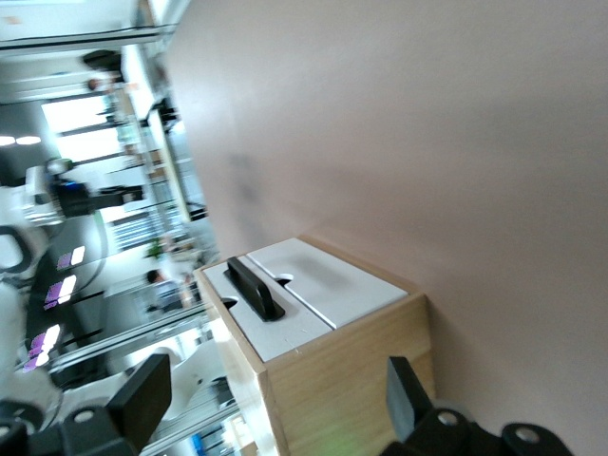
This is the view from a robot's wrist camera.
1. Where in the image do you see a handle, and how far from the camera (in centimetres)?
<256, 288>, 43.4 cm
2. The point at <202, 166> is how far from the camera? Use a full sentence.
Relative to the camera, the point at <202, 166> sits at a depth of 141.0 cm.
3. Where along the depth axis is the point at <305, 239>, counting from the camera? Use a full sentence.
Relative to the camera, the point at <305, 239> sits at a depth of 68.4 cm.
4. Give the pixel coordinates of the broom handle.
I can't tell, because I don't see any broom handle.
